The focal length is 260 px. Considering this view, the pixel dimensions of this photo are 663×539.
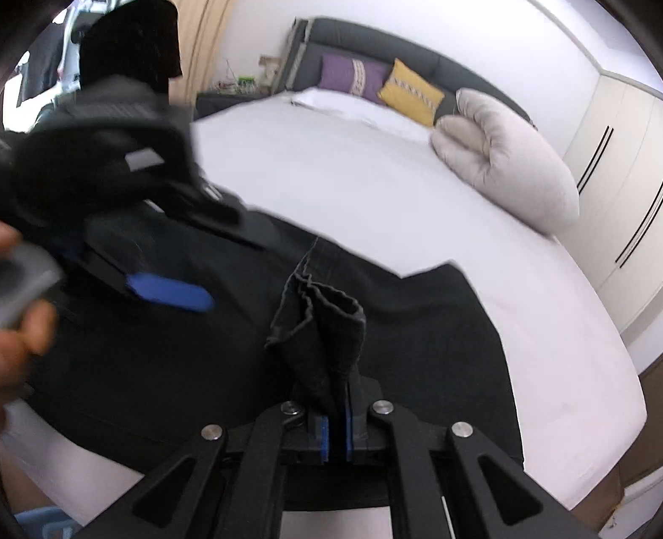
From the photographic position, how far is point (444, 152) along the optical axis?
1.17 meters

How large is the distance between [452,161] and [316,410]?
1.29 m

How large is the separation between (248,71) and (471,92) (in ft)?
5.29

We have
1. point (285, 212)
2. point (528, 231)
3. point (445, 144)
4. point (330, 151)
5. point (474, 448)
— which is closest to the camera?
point (474, 448)

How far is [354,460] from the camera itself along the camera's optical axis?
0.210 feet

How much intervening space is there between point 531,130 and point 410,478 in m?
1.30

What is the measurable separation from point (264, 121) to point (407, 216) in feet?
2.02

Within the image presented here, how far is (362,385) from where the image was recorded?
9.6 centimetres

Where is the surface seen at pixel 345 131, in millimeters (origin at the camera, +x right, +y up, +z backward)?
(54, 548, -935)

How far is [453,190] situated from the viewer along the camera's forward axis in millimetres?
788

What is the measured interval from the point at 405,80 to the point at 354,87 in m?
0.38

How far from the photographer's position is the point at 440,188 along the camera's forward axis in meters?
0.75

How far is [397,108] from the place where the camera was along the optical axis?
4.755ft

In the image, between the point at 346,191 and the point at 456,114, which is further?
the point at 456,114

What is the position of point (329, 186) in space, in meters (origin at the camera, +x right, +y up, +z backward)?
(-0.005, 0.157, -0.481)

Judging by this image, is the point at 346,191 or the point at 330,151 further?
the point at 330,151

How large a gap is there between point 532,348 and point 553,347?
0.09 meters

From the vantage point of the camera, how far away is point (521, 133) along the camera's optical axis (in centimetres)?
74.8

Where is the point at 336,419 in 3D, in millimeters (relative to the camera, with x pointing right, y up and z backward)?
(2, -54, -83)

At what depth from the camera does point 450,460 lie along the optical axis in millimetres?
57

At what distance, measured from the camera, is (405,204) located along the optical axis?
53.5 cm

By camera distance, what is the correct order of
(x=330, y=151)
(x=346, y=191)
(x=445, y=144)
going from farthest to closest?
1. (x=445, y=144)
2. (x=330, y=151)
3. (x=346, y=191)

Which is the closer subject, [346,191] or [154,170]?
[154,170]
